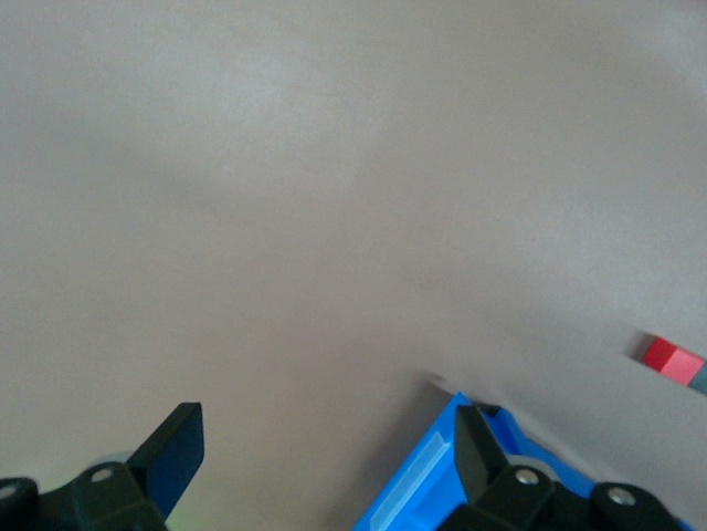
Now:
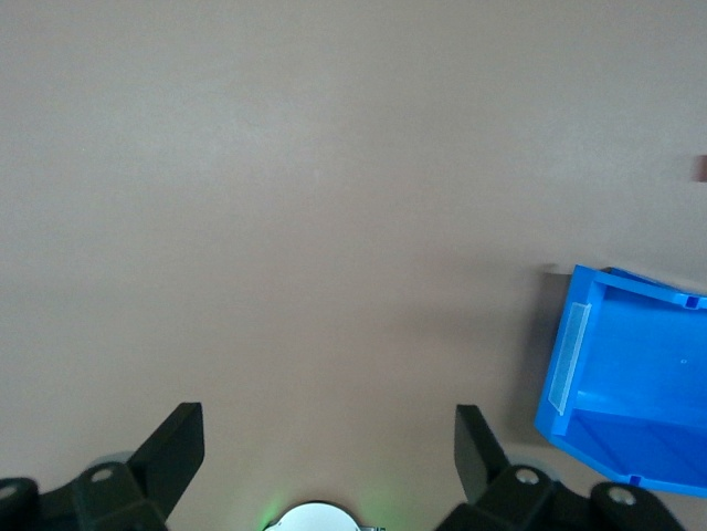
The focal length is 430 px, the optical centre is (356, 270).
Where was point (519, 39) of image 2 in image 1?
[505, 120]
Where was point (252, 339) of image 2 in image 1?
[95, 312]
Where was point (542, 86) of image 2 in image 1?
[509, 183]
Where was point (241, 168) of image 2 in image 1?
[150, 126]
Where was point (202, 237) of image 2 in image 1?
[82, 181]
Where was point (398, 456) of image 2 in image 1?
[202, 499]
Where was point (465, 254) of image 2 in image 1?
[353, 325]
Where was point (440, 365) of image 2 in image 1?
[281, 427]
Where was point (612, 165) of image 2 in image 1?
[547, 300]
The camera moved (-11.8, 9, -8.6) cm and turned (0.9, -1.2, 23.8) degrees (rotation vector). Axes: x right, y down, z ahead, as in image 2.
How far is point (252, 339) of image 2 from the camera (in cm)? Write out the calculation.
Same point in image 1: (95, 312)
Lens distortion: small
With the camera's turn undone = (95, 312) rotated by (-0.9, 1.2, -23.8) degrees = (146, 417)
Parallax in x = 146 - 252 = -106 px
Pixels from centre = 146 - 356 = -210 px
Depth = (focal length * move right - pixels from centre * move ahead) / parallax = (430 * (-11.8) - (-210) * (-8.6)) / (-106) = (-5074 - 1806) / (-106) = -6880 / (-106) = 64.9 cm
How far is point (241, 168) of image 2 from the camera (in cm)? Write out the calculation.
Same point in image 1: (150, 126)
Lens distortion: small
With the camera's turn undone = (150, 126) rotated by (-0.9, 1.2, -23.8) degrees = (123, 227)
Parallax in x = 123 - 241 = -118 px
Pixels from centre = 123 - 356 = -233 px
Depth = (focal length * move right - pixels from centre * move ahead) / parallax = (430 * (-11.8) - (-233) * (-8.6)) / (-118) = (-5074 - 2003.8) / (-118) = -7077.8 / (-118) = 60.0 cm
